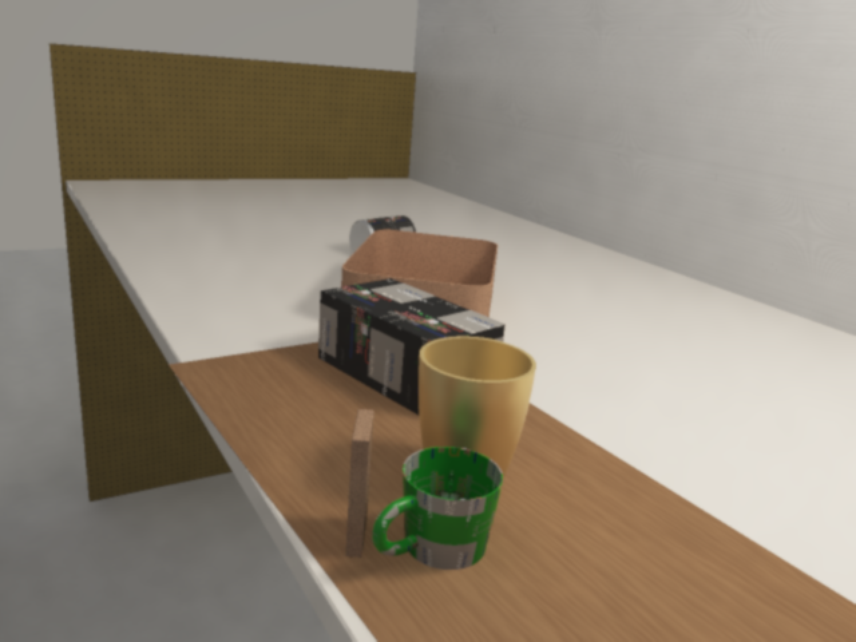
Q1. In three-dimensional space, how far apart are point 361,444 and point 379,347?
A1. 29cm.

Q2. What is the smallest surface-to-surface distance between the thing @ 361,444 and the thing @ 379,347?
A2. 18cm.

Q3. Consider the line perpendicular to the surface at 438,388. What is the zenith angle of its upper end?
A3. 88 deg.

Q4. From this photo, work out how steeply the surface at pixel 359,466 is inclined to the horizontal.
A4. 90 deg.

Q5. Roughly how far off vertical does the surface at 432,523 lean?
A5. 5 deg.

